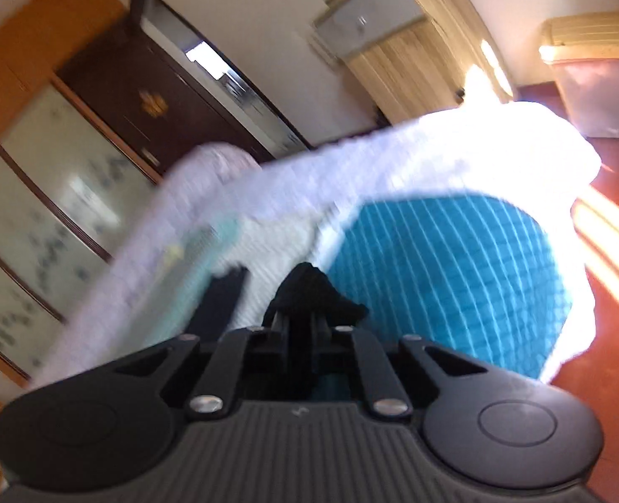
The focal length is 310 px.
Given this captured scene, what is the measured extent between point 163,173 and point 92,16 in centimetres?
157.5

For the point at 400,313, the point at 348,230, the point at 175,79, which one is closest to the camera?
the point at 400,313

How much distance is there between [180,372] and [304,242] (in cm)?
29.7

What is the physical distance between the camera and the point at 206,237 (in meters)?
0.707

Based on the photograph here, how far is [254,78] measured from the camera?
6.176 feet

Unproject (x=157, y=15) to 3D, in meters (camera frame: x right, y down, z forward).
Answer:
(-1.434, -2.246, 2.111)

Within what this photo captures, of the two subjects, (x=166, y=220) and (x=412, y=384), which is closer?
(x=412, y=384)

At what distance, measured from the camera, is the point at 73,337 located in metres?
0.968

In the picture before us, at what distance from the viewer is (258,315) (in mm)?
331

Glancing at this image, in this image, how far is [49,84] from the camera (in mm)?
1519

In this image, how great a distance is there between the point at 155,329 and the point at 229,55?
75.81 inches

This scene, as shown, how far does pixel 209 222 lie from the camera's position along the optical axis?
2.539 ft

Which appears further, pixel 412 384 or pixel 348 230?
pixel 348 230

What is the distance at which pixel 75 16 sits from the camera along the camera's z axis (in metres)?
1.420

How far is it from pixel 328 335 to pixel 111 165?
241.6 cm

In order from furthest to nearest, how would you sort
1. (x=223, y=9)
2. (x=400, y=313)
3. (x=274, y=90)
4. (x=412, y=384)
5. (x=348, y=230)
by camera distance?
(x=274, y=90), (x=223, y=9), (x=348, y=230), (x=400, y=313), (x=412, y=384)

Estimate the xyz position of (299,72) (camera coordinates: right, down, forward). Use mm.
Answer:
(-48, -1025, 1607)

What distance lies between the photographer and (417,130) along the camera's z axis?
0.357m

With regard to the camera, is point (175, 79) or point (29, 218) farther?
point (175, 79)

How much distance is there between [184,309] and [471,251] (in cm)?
48.2

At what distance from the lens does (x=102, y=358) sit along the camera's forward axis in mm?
790

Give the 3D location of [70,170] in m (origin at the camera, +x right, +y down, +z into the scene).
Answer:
(-1.732, -0.579, 1.754)

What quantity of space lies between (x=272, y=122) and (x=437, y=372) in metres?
3.123
